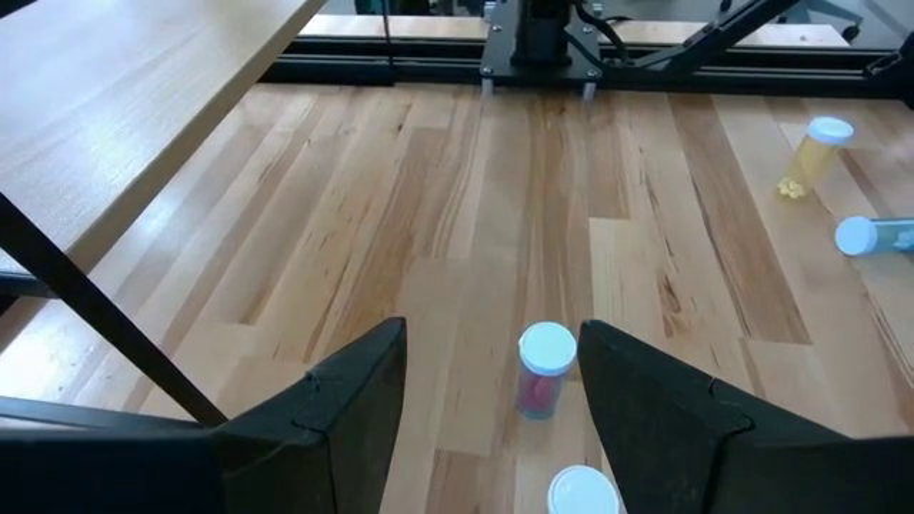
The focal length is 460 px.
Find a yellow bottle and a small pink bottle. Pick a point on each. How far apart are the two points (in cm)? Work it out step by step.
Yellow bottle: pixel (830, 130), depth ≈ 32.6 cm
Small pink bottle: pixel (547, 343), depth ≈ 22.1 cm
Offset in the image plane ≈ 25.8 cm
Depth offset = 32.6 - 22.1 = 10.5 cm
Straight-line distance = √(offset in the image plane² + depth offset²) = √(25.8² + 10.5²) = 27.9 cm
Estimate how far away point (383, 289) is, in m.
0.32
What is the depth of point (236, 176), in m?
0.42
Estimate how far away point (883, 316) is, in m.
0.29
